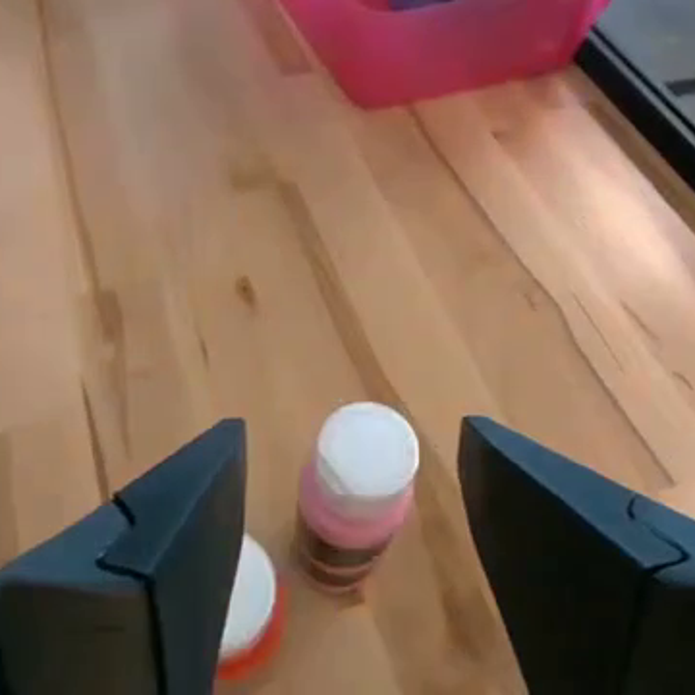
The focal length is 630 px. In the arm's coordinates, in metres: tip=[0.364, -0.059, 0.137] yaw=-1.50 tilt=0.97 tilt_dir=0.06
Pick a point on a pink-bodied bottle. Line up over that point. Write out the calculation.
Pink-bodied bottle: pixel (356, 483)
Spot straight below the gripper: (333, 624)
Offset right in the image ≈ 0.002 m
Offset up in the image ≈ 0.014 m
Image right, in the arm's axes = (cos(yaw), sin(yaw)) = (cos(-1.50), sin(-1.50)) = (0.071, -0.997)
Image up, in the arm's axes = (-sin(yaw), cos(yaw)) = (0.997, 0.071)
Move = offset right × image right + offset up × image up = 0.002 × (0.071, -0.997) + 0.014 × (0.997, 0.071) = (0.014, -0.001) m
New position = tip + move = (0.364, -0.059) + (0.014, -0.001) = (0.378, -0.060) m
Length of the move = √(0.014² + (-0.001)²) = 0.014 m
Already lined up (within 0.02 m)? 0.014 < 0.02, so yes
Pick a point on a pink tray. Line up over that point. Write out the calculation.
Pink tray: pixel (402, 56)
Spot straight below the gripper: (333, 624)
Offset right in the image ≈ 0.045 m
Offset up in the image ≈ 0.300 m
Image right, in the arm's axes = (cos(yaw), sin(yaw)) = (cos(-1.50), sin(-1.50)) = (0.071, -0.997)
Image up, in the arm's axes = (-sin(yaw), cos(yaw)) = (0.997, 0.071)
Move = offset right × image right + offset up × image up = 0.045 × (0.071, -0.997) + 0.300 × (0.997, 0.071) = (0.302, -0.024) m
New position = tip + move = (0.364, -0.059) + (0.302, -0.024) = (0.666, -0.083) m
Length of the move = √(0.302² + (-0.024)²) = 0.303 m
Already lined up (within 0.02 m)? 0.303 ≥ 0.02, so no
